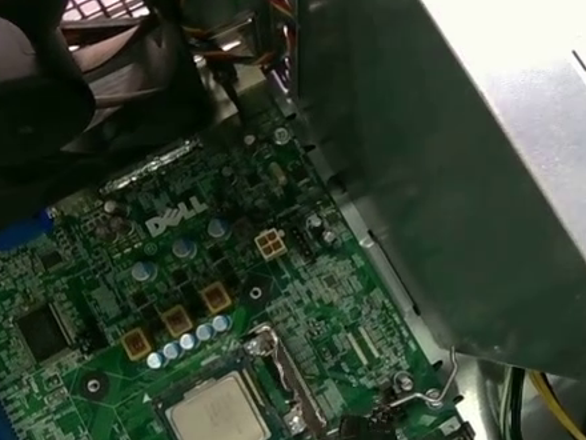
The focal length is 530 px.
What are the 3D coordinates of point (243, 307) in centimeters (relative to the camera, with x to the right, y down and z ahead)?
(-2.1, 3.7, 22.6)

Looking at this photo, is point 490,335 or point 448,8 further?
point 490,335

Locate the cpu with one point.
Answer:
(219,420)

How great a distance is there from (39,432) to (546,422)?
0.215 m

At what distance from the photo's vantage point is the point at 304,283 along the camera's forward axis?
0.748 ft

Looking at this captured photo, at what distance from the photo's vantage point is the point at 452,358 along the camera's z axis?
228 millimetres

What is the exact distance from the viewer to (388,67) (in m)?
0.127

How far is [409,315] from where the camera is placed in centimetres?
23.2

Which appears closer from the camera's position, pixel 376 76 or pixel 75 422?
pixel 376 76

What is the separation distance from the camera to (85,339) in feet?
0.718

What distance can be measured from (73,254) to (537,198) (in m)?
0.194

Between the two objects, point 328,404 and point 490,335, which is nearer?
point 490,335

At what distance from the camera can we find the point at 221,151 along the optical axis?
23.8cm

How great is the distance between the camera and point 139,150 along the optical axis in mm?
186

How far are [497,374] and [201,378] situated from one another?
12.9 cm

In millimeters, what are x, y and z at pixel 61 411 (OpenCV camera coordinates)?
(-93, 77, 219)

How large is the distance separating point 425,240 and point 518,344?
46 millimetres

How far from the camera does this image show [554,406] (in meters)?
0.188
